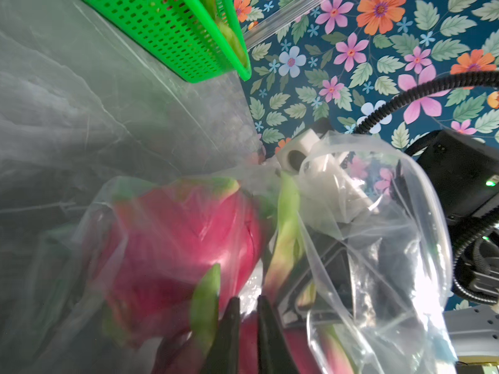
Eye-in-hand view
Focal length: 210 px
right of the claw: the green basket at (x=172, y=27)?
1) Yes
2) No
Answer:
2
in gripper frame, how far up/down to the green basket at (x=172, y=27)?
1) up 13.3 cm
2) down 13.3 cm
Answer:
1
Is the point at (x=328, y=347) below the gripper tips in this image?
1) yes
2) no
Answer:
1
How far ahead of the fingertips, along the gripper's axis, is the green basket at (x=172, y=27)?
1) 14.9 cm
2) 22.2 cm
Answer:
2
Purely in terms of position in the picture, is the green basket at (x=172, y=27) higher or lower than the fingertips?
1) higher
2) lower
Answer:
1
